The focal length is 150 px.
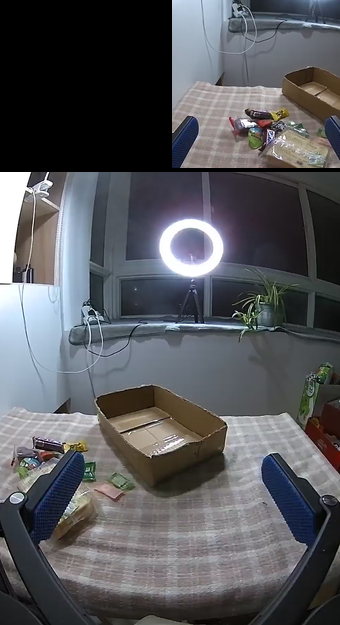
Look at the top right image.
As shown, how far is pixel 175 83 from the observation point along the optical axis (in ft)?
1.402

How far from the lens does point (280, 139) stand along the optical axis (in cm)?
27.2

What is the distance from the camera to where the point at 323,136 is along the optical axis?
32.3 centimetres

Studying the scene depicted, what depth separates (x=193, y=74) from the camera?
54.9 centimetres

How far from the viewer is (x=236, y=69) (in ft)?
3.109

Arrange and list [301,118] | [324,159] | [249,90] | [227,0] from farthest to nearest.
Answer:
[227,0]
[249,90]
[301,118]
[324,159]

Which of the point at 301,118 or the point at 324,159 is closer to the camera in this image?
the point at 324,159

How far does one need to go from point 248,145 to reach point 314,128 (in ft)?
0.551

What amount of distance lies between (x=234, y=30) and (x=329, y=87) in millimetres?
593

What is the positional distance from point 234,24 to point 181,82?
0.493 meters

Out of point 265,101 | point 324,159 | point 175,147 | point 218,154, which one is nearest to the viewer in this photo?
point 175,147

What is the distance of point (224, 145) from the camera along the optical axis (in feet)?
1.012

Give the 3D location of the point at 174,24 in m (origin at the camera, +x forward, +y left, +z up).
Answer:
(0.384, 0.248, 0.172)

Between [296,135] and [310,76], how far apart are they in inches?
12.87

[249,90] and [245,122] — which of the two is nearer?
[245,122]

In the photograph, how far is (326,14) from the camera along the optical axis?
1.384 metres

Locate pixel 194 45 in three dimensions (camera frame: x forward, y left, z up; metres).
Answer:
(0.536, 0.237, 0.144)

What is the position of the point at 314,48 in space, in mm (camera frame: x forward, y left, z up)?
(831, -344, 209)

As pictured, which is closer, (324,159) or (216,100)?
(324,159)

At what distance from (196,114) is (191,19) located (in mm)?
334

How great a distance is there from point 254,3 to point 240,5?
1.999 feet

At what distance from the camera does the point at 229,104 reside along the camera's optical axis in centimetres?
43.9

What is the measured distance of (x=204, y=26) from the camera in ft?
1.940
